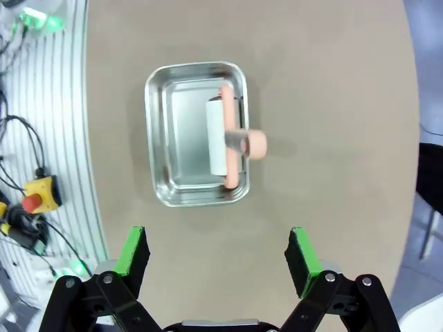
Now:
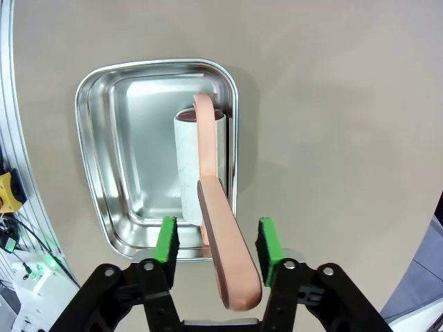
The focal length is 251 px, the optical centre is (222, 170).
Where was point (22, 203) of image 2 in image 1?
[58, 206]
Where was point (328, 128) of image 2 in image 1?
[308, 111]
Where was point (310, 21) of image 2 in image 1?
[286, 43]
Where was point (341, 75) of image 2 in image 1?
[312, 75]
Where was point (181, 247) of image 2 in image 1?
[210, 198]
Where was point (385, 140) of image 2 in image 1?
[353, 119]
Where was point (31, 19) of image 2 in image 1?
[101, 41]
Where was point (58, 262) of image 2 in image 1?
[85, 266]
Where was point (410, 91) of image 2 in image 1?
[366, 82]
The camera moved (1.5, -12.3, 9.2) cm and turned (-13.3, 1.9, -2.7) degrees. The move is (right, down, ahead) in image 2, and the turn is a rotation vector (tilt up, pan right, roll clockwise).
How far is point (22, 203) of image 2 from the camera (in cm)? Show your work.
Same point in image 1: (58, 206)
Lens distortion: too large to triangulate
Depth: about 41.0 cm
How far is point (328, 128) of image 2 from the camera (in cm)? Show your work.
Same point in image 1: (308, 111)
Lens distortion: too large to triangulate
Depth: about 24.7 cm
